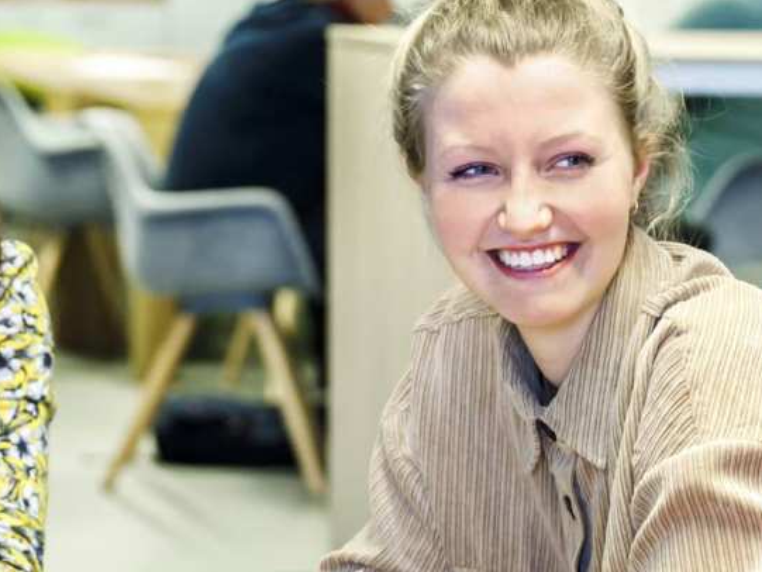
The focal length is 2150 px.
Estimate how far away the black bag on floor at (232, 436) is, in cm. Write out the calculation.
Opposite edges: (153, 433), (288, 434)
True span ≈ 37.2 cm
Span in pixels = √((288 − 153)² + (434 − 433)²) = 135 px
Depth = focal length × true span ÷ span in pixels = 2150 × 37.2 ÷ 135 = 592.4 cm
